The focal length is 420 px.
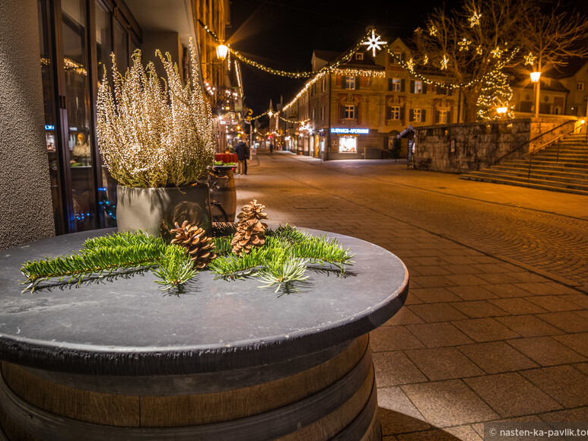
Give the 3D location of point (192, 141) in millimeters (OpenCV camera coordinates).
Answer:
(-439, -342, 1831)

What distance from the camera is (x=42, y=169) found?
7.26 feet

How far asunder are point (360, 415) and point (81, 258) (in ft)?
3.53

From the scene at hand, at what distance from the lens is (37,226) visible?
2.17 meters

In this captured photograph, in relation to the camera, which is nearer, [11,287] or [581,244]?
[11,287]

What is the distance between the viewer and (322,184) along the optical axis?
16814 millimetres

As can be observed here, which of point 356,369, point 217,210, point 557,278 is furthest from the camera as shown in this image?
point 217,210

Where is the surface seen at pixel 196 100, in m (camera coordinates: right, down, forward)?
(-0.45, -0.55, 1.93)

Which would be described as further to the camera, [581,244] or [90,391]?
[581,244]

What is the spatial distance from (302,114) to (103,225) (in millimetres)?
54223

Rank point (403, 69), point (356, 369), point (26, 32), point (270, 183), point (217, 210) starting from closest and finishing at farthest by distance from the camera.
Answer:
1. point (356, 369)
2. point (26, 32)
3. point (217, 210)
4. point (270, 183)
5. point (403, 69)

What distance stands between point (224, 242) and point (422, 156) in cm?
2507

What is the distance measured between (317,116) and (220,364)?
47.2 meters

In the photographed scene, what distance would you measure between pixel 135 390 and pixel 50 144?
3.49 m

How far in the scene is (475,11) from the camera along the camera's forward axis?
22024 millimetres

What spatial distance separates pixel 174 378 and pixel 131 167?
3.24 ft

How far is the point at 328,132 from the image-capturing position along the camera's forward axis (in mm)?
41861

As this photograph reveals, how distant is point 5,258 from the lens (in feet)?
5.50

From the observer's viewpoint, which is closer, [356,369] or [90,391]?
[90,391]

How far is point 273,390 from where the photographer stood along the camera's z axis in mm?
1099

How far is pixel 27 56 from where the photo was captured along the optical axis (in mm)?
2112

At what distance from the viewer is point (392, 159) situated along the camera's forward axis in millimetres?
41710

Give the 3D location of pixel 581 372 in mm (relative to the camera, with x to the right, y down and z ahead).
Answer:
(1937, 1027, 2801)
